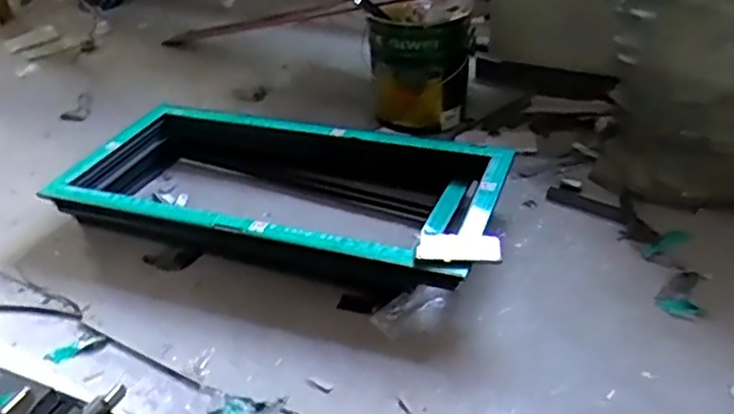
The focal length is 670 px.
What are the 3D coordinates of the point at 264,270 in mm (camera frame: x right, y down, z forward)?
(-222, 138, 1463)

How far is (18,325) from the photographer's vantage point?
1.426 metres

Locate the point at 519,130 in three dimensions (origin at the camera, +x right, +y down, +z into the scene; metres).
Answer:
(0.426, -0.215, 1.891)

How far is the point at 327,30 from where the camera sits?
214.1 cm

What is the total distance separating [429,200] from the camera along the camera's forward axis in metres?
1.651

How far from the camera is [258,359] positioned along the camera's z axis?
4.099ft

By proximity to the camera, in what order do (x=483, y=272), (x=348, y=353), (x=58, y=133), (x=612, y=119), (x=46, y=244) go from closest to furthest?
(x=348, y=353) → (x=483, y=272) → (x=46, y=244) → (x=612, y=119) → (x=58, y=133)

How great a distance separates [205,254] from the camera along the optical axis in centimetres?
150.0

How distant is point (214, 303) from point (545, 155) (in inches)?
36.38

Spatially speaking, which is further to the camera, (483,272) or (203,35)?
(203,35)

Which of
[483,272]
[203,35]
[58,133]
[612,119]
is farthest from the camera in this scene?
[203,35]

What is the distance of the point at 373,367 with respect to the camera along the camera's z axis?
3.981 feet

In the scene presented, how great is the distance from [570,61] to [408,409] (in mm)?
1229

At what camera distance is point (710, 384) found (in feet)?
3.673

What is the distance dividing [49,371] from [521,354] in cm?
89.8

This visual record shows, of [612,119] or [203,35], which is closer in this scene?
[612,119]

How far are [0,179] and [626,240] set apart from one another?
1697mm

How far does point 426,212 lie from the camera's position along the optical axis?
164.7 centimetres

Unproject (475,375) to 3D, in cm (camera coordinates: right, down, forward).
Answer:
(19.2, 29.9, 119.9)

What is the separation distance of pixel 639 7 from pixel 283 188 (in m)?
0.943

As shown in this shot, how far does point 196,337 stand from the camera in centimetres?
131.3

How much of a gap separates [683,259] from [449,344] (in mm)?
535

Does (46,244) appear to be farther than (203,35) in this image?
No
